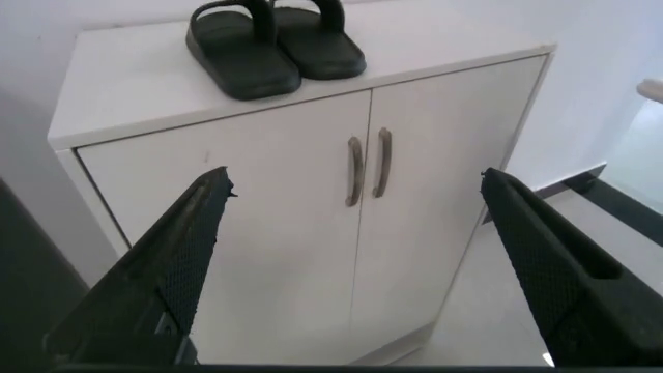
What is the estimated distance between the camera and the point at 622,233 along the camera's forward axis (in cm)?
113.3

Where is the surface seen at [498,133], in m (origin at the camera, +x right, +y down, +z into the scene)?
(0.195, -0.068, 0.397)

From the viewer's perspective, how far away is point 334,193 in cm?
33.4

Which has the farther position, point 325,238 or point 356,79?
point 325,238

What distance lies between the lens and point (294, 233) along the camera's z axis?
1.134 ft

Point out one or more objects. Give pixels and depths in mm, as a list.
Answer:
- low white two-door cabinet (268, 217): 315 mm

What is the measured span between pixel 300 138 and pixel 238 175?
5.8 cm

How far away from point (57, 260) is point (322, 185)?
1.358 feet

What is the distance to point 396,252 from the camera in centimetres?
46.0

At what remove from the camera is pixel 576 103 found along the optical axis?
925mm

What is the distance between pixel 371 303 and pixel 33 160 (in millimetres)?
494

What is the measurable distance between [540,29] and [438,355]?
74.4cm

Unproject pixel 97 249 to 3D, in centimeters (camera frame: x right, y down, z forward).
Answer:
(-37.4, 9.3, 54.0)

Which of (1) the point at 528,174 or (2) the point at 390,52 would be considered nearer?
(2) the point at 390,52

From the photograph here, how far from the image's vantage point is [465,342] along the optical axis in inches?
32.26

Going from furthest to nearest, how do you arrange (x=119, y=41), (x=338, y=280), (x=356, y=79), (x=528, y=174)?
(x=528, y=174)
(x=338, y=280)
(x=119, y=41)
(x=356, y=79)

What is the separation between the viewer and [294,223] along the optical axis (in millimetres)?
336

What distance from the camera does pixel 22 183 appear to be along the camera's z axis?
436 millimetres
